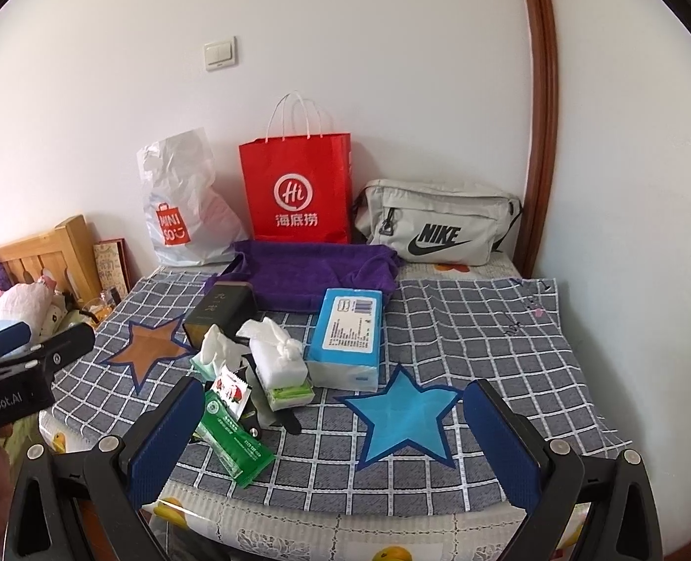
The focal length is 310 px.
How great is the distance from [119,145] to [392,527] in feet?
3.632

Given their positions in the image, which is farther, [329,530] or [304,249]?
[304,249]

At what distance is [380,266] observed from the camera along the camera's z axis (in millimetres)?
609

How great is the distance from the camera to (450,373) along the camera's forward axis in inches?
15.43

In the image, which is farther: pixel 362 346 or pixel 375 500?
pixel 362 346

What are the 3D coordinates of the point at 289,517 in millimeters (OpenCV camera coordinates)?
(-56, 246, 242)

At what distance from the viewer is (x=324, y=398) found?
0.378 m

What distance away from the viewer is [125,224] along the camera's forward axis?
82.8 cm

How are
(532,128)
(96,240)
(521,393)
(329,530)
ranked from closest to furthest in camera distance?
(329,530) < (521,393) < (532,128) < (96,240)

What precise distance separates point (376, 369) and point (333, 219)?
0.397 m

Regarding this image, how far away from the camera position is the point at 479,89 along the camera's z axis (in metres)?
0.592

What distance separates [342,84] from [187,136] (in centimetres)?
37.2

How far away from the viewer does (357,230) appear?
725 mm

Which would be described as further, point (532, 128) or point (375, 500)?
point (532, 128)

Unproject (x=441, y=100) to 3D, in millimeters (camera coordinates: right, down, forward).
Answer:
(235, -439, 620)

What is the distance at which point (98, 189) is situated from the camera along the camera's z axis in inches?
29.81

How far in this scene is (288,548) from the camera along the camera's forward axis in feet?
0.697

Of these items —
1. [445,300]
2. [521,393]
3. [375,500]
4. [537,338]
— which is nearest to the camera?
[375,500]

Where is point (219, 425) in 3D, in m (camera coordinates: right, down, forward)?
(-0.150, 0.173, 0.311)

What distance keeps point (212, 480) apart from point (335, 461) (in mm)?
145

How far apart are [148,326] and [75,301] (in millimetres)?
867

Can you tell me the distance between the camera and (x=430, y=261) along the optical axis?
673 mm

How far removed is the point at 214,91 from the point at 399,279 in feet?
2.166
